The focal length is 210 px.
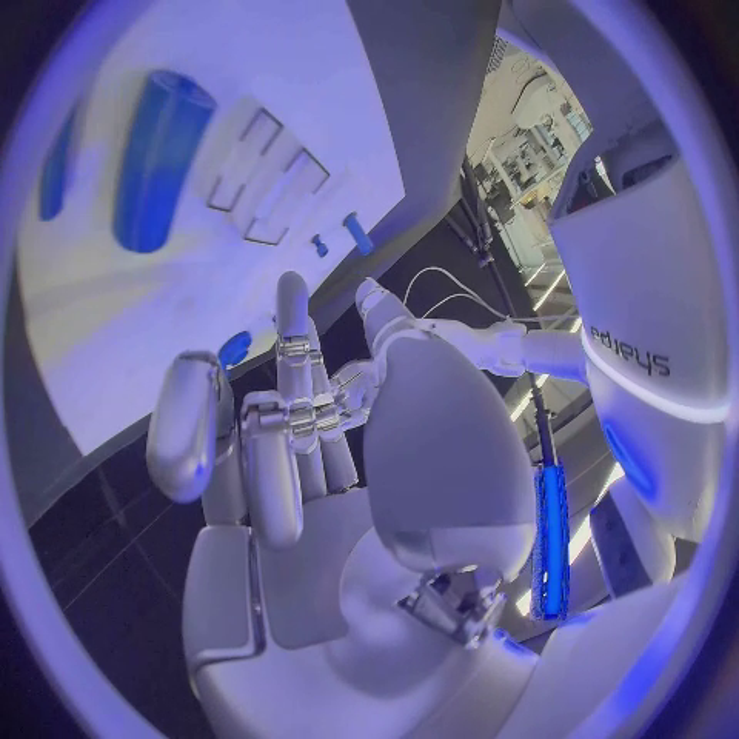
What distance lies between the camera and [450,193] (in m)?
0.424

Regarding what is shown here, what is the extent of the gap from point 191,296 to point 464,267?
0.773 m

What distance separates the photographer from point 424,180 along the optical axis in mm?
286

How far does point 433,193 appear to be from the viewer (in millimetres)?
357

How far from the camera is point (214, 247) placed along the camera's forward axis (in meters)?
0.125

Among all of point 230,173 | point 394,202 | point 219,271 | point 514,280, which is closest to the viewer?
point 230,173

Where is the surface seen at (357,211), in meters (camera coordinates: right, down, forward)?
(-0.005, -0.160, 0.237)

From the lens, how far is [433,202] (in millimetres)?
407

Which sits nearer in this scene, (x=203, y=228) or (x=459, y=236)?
(x=203, y=228)

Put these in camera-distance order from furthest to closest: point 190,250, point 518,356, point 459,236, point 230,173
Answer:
point 459,236, point 518,356, point 190,250, point 230,173

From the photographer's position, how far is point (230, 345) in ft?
0.873

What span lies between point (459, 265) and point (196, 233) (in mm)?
762

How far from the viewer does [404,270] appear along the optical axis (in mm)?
715

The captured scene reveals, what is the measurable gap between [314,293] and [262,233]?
0.835 ft

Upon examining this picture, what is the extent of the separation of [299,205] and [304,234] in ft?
0.208

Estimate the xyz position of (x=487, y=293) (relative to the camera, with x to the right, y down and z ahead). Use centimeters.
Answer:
(45.1, -21.8, 65.2)

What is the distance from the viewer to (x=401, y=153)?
0.614 feet

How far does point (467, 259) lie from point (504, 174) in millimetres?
2533

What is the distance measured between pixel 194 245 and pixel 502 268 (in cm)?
136.5

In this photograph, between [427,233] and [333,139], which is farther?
[427,233]

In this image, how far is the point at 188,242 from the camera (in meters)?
0.102

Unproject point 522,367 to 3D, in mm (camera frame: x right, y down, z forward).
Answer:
(401, -3, 428)

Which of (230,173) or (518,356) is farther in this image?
(518,356)
